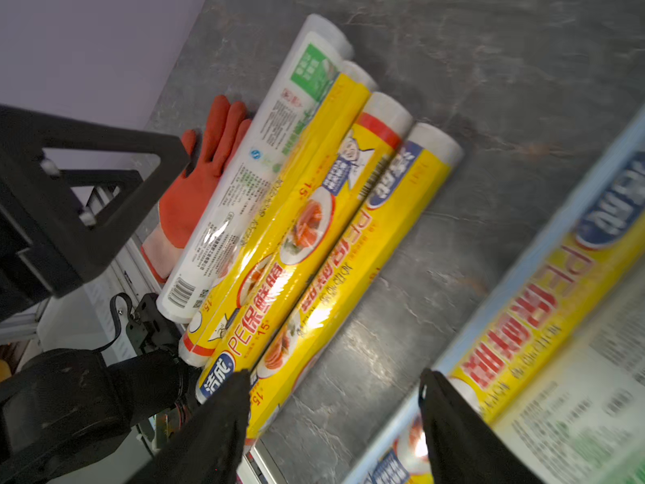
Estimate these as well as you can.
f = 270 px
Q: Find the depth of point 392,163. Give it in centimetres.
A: around 19.5 cm
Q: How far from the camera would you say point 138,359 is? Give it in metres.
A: around 0.304 m
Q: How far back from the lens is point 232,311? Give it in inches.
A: around 10.2 in
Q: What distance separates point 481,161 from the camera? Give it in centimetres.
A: around 19.6 cm
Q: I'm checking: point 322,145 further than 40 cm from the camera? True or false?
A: false
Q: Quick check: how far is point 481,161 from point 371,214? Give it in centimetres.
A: around 9.0 cm
